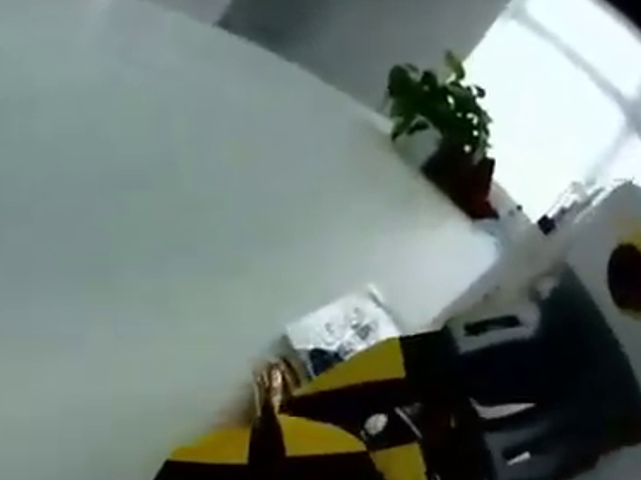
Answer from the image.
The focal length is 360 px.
(1) Report the depth value at the spot at pixel x=141, y=35.
A. 40 centimeters
B. 20 centimeters
Solution: A.
(2) Report the depth value at the spot at pixel x=262, y=400.
A. 13 centimeters
B. 22 centimeters
C. 38 centimeters
D. 7 centimeters
Solution: A.
(3) Report the depth value at the spot at pixel x=264, y=286.
A. 12 centimeters
B. 18 centimeters
Solution: B.
